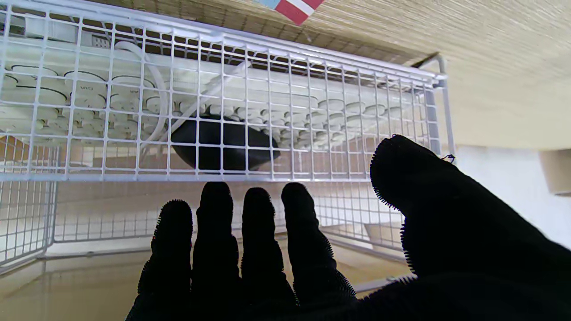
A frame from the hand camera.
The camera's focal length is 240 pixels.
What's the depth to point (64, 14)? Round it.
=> Maybe 11 cm.
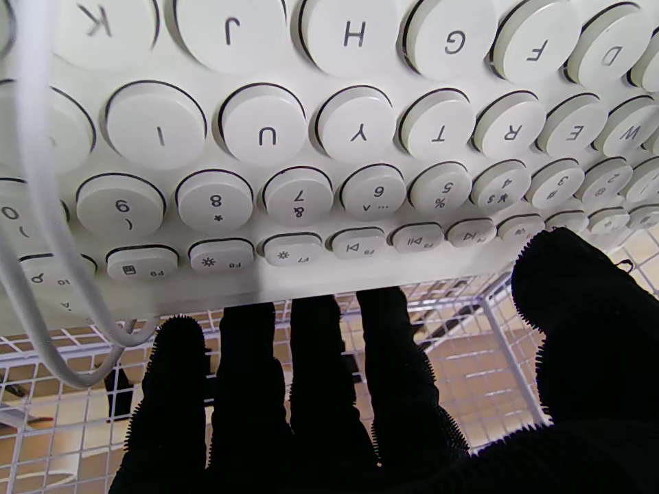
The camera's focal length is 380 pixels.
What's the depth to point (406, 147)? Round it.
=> Maybe 7 cm.
